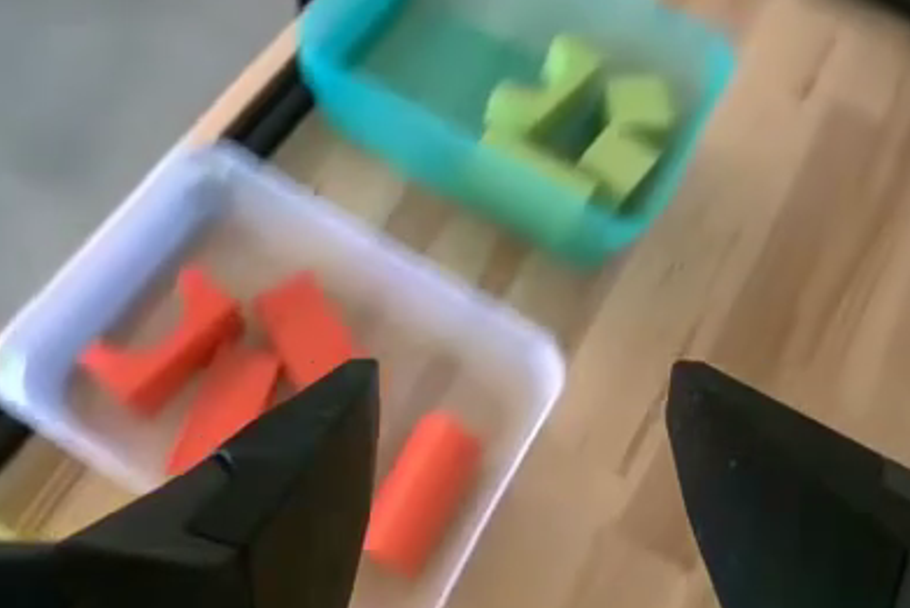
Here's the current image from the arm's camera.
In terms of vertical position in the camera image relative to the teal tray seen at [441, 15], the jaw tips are further down.
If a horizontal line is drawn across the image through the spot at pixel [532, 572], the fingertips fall above it.
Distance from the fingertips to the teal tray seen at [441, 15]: 0.37m.
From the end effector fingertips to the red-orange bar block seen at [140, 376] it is 0.25m.
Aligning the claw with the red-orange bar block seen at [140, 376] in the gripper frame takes 0.15m left and 0.09m down.
